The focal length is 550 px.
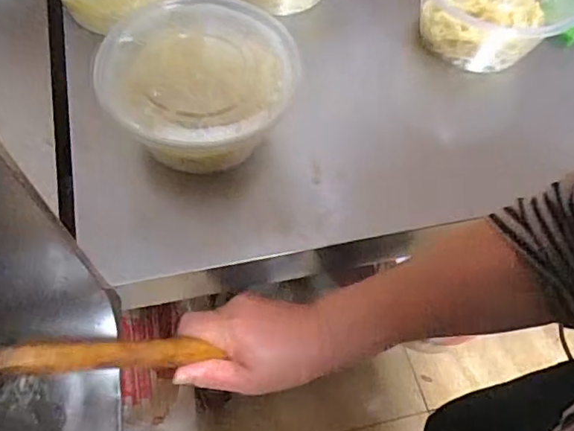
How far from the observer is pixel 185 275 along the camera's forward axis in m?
0.446

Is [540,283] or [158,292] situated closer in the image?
[540,283]

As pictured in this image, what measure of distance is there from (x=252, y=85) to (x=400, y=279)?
20.3 cm

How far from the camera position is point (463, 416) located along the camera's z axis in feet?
1.785

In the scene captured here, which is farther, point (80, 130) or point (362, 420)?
point (362, 420)

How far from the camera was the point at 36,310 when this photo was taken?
38.2 cm

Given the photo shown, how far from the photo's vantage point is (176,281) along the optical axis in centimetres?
44.8

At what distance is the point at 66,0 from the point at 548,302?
1.616 feet

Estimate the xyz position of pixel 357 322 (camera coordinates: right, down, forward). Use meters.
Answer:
(0.052, 0.079, 0.408)

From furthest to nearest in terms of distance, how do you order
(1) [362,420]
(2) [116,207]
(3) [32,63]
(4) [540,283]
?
(1) [362,420], (3) [32,63], (2) [116,207], (4) [540,283]

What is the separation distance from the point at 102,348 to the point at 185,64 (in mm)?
244

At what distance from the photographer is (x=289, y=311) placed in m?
0.418

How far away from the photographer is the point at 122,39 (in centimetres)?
44.3

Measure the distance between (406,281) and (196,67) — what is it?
0.805 ft

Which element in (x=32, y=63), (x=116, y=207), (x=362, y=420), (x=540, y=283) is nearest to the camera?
(x=540, y=283)

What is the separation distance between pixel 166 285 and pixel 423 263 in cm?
20.5

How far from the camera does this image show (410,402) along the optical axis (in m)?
1.173

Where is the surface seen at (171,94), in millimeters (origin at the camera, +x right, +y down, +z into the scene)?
(-96, -101, 447)

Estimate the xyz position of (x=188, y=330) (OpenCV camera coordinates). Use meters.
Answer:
(-0.073, 0.085, 0.404)

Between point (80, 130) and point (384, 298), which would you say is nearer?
point (384, 298)

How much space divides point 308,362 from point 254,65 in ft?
0.827

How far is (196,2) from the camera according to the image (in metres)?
0.475

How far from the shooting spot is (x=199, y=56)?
0.464m
